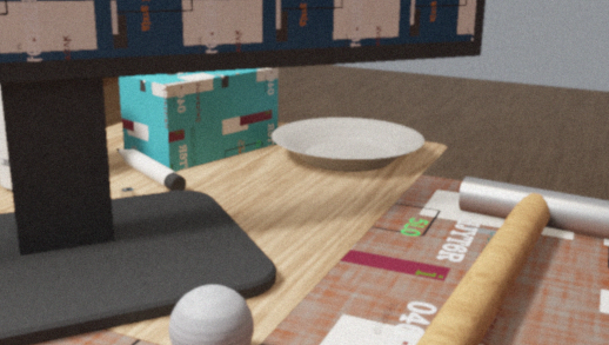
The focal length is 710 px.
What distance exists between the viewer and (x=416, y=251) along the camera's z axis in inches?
18.58

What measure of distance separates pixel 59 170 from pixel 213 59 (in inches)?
4.46

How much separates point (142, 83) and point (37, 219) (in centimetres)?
20.8

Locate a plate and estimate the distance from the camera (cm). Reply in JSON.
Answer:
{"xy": [348, 143], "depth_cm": 70.0}

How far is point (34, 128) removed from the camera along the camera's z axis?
1.369 feet

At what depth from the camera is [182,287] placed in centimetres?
39.9

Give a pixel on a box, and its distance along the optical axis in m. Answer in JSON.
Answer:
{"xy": [199, 115], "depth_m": 0.624}

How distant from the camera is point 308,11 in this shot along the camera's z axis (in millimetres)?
455

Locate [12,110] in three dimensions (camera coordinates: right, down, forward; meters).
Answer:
(-0.166, -0.035, 0.409)

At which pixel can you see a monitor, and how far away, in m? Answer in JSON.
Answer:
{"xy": [118, 7], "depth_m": 0.406}

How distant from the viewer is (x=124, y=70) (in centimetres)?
41.9

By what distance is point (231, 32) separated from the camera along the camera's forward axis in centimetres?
43.8

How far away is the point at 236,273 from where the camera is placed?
41.6 cm

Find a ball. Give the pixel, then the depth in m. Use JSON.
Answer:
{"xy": [211, 327], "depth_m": 0.321}

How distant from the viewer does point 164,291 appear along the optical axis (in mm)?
395

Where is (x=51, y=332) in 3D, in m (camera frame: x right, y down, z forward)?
(-0.127, 0.080, 0.363)
